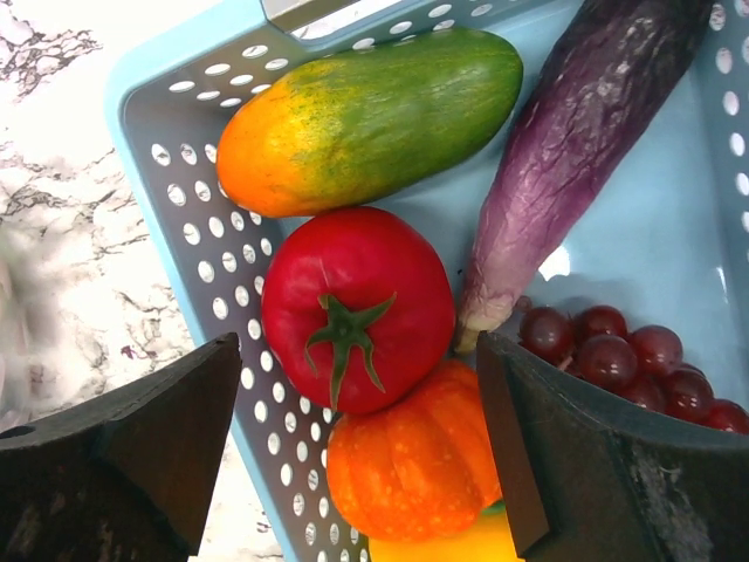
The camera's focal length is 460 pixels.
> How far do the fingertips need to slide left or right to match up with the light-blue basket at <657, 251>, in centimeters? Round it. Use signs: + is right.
13
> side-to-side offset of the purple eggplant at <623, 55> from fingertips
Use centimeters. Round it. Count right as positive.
9
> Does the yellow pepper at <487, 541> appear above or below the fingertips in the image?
below
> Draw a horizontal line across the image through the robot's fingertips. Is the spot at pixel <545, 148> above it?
yes
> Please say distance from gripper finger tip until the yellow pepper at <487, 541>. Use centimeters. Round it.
12
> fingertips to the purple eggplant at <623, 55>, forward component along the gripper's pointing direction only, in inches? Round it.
3
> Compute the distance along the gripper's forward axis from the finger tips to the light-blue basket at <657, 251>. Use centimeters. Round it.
6
